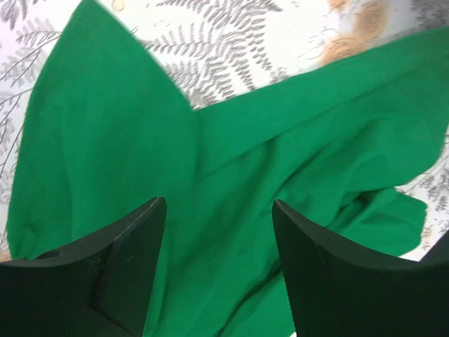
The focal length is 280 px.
For alignment with the green cloth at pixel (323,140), would you move the gripper left or right? Answer in a sentence.
Answer: With the gripper as reference, the green cloth sits to the right.
How far in front of the end effector tip, along its axis, is the green cloth? Answer in a sentence.
Answer: The gripper's remaining advance to be level with the green cloth is 9.2 centimeters.
